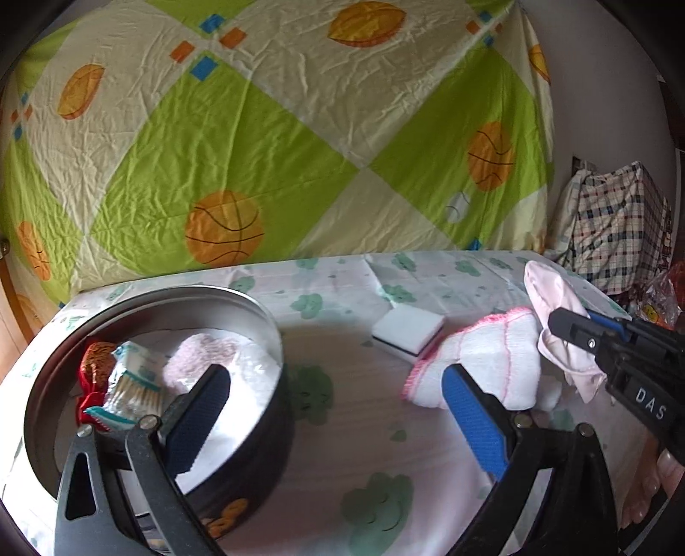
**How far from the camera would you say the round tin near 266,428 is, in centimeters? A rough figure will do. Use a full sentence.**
Measured from the camera, the round tin near 266,428 is 12 centimeters away.

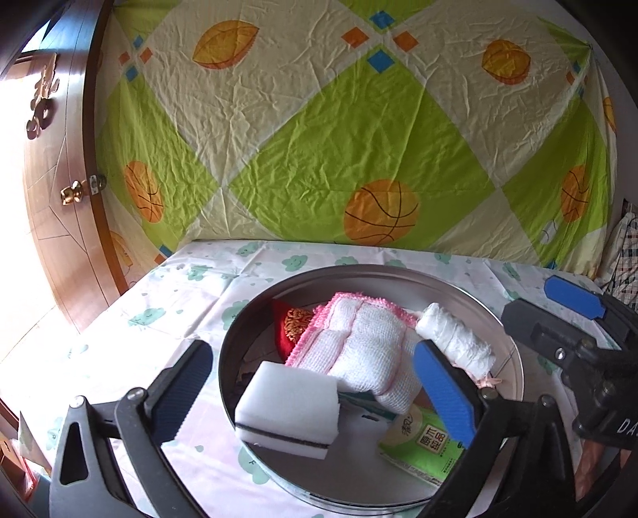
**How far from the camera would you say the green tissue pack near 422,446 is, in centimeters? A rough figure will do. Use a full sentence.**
Measured from the camera, the green tissue pack near 422,446 is 13 centimeters away.

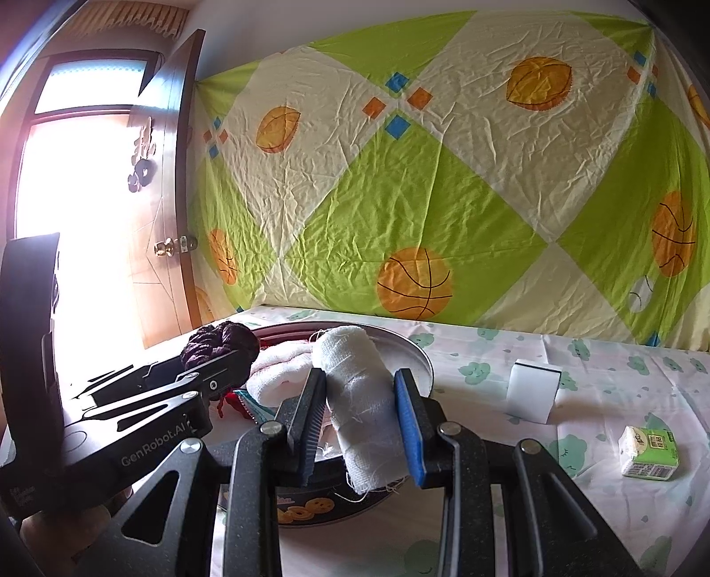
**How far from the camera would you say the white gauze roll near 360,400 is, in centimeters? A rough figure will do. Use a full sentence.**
Measured from the camera, the white gauze roll near 360,400 is 10 centimeters away.

